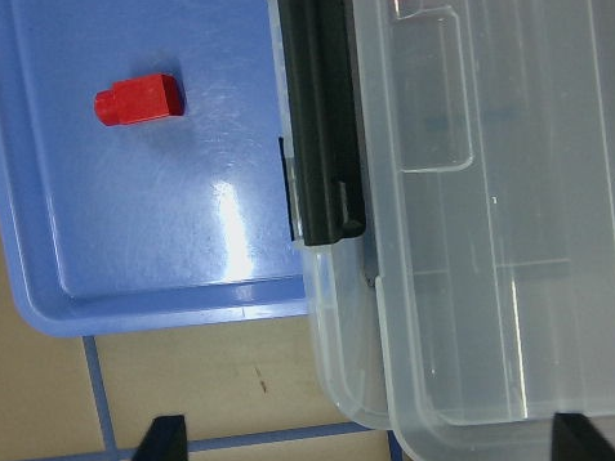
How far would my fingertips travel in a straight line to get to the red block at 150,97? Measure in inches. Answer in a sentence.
Measured at the fingertips, my distance to the red block at 150,97 is 13.2 inches.

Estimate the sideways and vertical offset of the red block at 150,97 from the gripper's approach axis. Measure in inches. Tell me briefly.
Move 5.6 inches to the left and 4.2 inches up.

